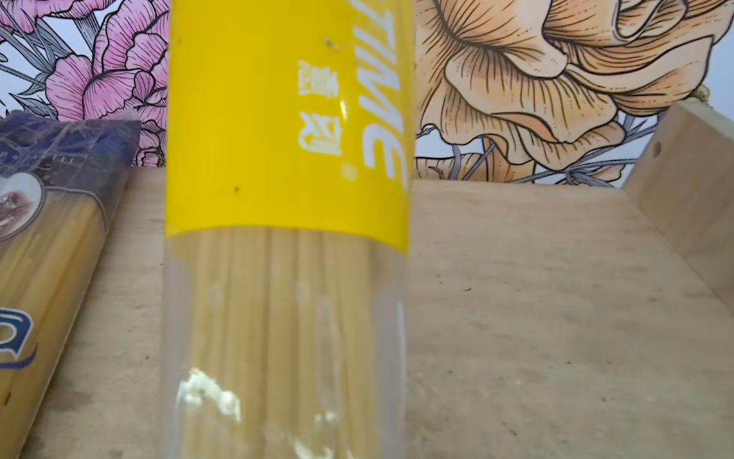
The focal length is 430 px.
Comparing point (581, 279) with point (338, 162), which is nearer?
point (338, 162)

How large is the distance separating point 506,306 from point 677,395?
0.064m

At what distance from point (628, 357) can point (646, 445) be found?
0.123ft

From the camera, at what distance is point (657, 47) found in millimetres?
393

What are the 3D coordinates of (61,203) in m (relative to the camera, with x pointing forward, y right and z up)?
(0.173, -0.139, 0.011)

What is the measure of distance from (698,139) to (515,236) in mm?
93

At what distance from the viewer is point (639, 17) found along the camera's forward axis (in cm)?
38.0

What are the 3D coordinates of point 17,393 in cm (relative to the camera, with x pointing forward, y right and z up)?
(11.6, -11.1, -4.9)

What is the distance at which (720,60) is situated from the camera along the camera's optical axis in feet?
1.308

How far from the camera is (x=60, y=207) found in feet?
0.562

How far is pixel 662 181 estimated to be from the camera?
270mm

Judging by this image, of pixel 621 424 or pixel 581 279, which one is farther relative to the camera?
pixel 581 279

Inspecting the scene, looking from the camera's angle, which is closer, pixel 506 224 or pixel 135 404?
pixel 135 404

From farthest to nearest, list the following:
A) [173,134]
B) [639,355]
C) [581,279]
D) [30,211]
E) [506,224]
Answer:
[506,224], [581,279], [639,355], [30,211], [173,134]

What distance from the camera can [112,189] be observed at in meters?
0.201

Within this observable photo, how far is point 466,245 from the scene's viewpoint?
0.236 metres

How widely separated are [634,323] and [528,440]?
84 mm

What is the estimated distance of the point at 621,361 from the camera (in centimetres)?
19.5

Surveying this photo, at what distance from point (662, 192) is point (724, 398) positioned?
11.3cm

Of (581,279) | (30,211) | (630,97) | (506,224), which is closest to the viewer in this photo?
(30,211)

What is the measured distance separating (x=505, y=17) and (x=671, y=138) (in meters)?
0.163

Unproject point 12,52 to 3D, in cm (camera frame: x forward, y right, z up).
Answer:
(37.4, -34.9, 16.5)

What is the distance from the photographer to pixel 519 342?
19.3 cm
